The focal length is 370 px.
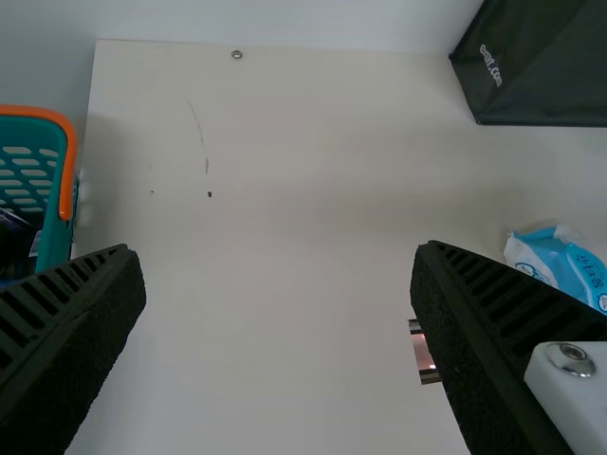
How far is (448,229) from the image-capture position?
41.8cm

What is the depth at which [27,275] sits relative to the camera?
39.5 centimetres

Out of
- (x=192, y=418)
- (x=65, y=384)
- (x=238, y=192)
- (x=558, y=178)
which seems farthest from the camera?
(x=558, y=178)

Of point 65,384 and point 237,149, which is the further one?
point 237,149

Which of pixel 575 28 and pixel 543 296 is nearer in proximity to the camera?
pixel 543 296

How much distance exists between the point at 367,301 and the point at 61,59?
0.479 meters

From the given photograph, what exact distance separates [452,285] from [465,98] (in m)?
0.497

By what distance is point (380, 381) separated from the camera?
339 mm

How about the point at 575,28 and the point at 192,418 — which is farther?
the point at 575,28

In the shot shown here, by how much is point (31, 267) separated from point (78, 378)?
0.404 meters

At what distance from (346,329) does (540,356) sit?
0.301 meters

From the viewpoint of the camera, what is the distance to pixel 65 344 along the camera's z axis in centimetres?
7.5

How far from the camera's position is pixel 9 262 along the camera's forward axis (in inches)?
16.97

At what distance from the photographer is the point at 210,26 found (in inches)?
17.91

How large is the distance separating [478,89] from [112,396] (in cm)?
52.9

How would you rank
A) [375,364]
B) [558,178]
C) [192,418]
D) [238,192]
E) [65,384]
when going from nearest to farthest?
[65,384] → [192,418] → [375,364] → [238,192] → [558,178]

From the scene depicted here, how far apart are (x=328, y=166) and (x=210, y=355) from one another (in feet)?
0.780

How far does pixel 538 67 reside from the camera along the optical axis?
408 mm

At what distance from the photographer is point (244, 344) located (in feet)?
1.096

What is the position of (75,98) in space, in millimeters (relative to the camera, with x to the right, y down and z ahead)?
(-324, -175, 520)

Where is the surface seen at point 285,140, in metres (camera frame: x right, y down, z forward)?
(-0.021, -0.095, 0.434)

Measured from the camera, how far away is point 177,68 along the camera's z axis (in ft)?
1.488

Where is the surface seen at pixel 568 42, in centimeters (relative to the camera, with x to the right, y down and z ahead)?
(27.5, -18.6, 38.0)
